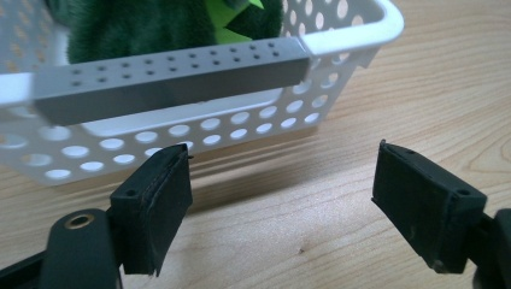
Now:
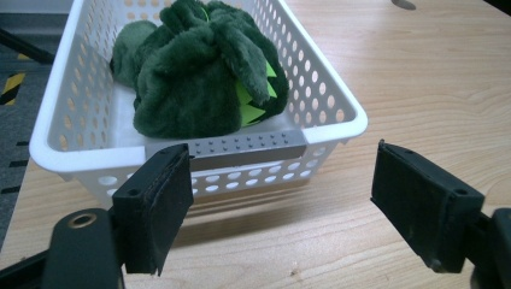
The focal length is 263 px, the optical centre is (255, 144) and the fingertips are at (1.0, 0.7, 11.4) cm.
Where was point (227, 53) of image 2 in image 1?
out of view
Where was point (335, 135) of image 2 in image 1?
[356, 41]
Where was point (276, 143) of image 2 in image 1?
[260, 57]
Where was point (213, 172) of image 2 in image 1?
[181, 121]
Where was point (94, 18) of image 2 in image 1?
out of view
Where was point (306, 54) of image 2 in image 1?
out of view
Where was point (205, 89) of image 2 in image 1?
[161, 8]
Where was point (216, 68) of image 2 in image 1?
out of view
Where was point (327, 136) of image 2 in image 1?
[343, 43]
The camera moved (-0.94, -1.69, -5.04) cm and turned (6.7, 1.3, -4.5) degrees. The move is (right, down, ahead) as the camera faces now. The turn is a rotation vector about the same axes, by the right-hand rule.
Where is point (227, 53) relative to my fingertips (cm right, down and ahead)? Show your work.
Same point in image 1: out of view, so can't triangulate
Depth by eye ≈ 16.1 cm
Right of the camera = (x − centre x) × depth ÷ focal length = (227 − 255) × 16.1 ÷ 263 = -1.7 cm
Down from the camera = (y − centre y) × depth ÷ focal length = (53 − 144) × 16.1 ÷ 263 = -5.6 cm
From the fingertips = (right, down, depth) − fingertips = (-1.7, -5.6, 16.1) − (1.0, 0.7, 11.4) = (-2.7, -6.3, 4.7) cm
Would the fingertips close on that exact spot? no
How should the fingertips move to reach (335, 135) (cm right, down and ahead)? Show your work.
Same point in image 1: (356, 41)
Lens distortion: small
With the camera's turn undone = (356, 41) rotated by (-6.7, -1.3, 4.5) degrees = (352, 83)
Disparity in y = 83 − 135 = -52 px
Pixels from centre = 83 − 144 = -61 px
Depth = (focal length × move down − pixels from centre × move ahead) ÷ disparity = (263 × (-1.69) − (-61) × (-5.04)) ÷ (-52) = (-444.47 − 307.44) ÷ (-52) = -751.91 ÷ (-52) = 14.5 cm
Right of the camera = (x − centre x) × depth ÷ focal length = (335 − 255) × 14.5 ÷ 263 = 4.4 cm
Down from the camera = (y − centre y) × depth ÷ focal length = (135 − 144) × 14.5 ÷ 263 = -0.5 cm
From the fingertips = (right, down, depth) − fingertips = (4.4, -0.5, 14.5) − (1.0, 0.7, 11.4) = (3.4, -1.2, 3.1) cm
Would the fingertips close on that exact spot? no
